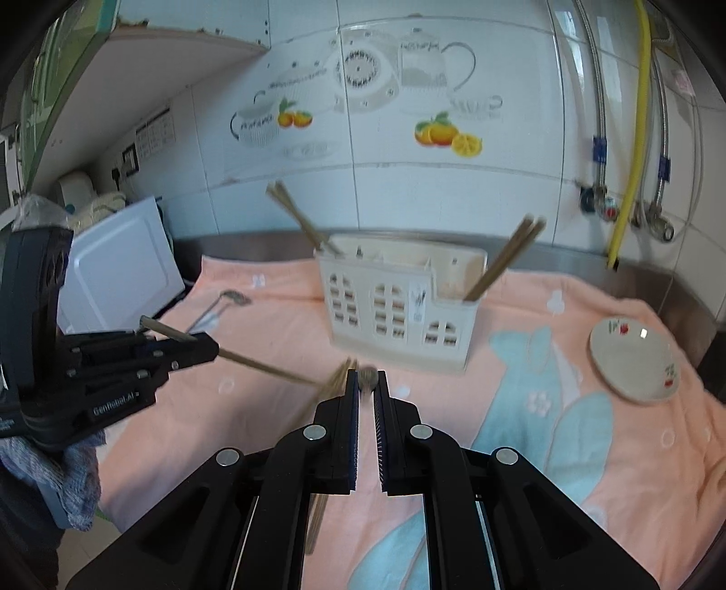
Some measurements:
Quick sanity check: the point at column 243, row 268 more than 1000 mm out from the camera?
no
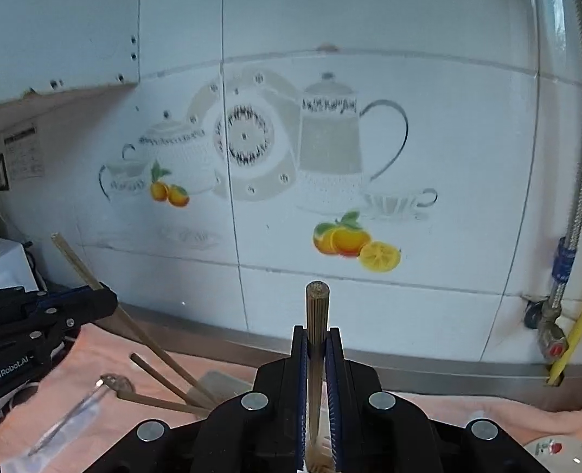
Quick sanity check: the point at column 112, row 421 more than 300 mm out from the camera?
yes
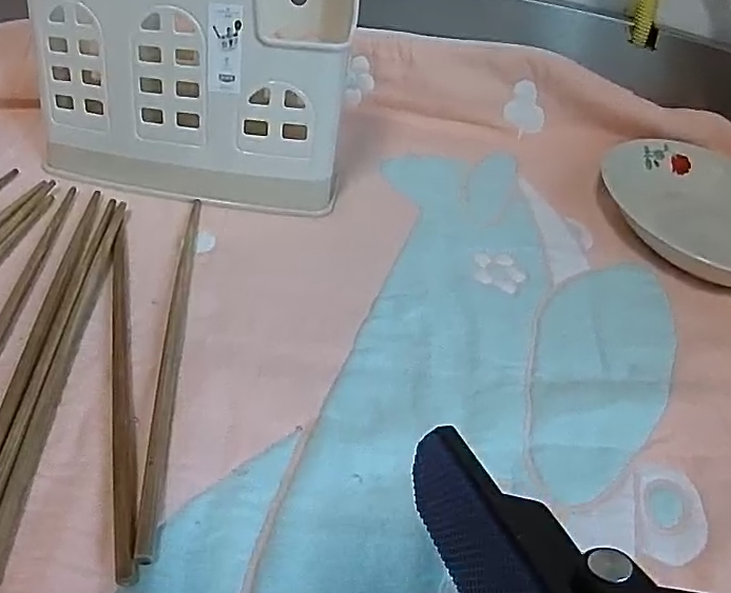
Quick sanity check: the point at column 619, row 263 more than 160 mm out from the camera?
yes
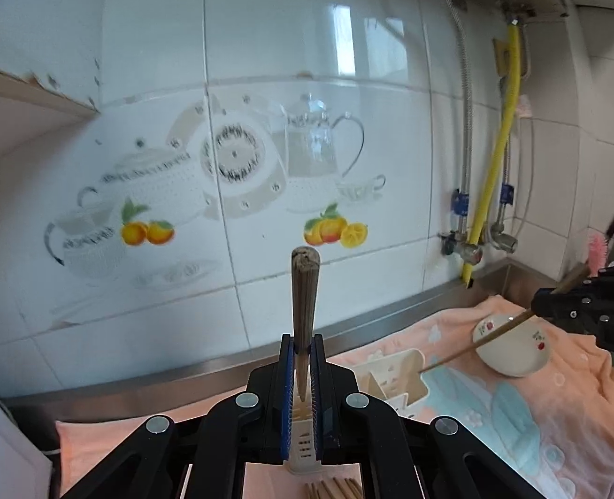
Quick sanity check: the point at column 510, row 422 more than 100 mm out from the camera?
yes
